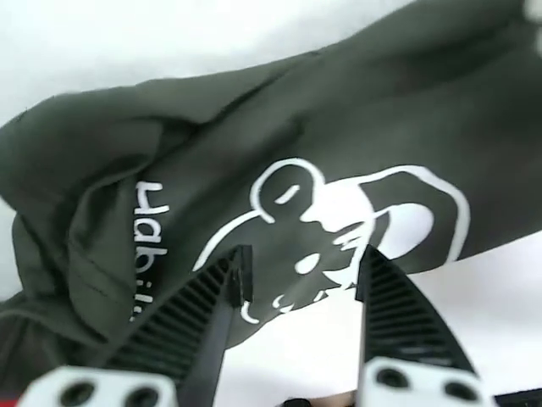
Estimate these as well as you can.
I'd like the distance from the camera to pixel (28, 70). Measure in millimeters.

Relative to the camera, pixel (28, 70) sits at a depth of 155 mm.

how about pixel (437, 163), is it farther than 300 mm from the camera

no

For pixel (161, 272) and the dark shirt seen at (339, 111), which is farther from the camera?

Checking pixel (161, 272) against the dark shirt seen at (339, 111), the farther from the camera turns out to be pixel (161, 272).

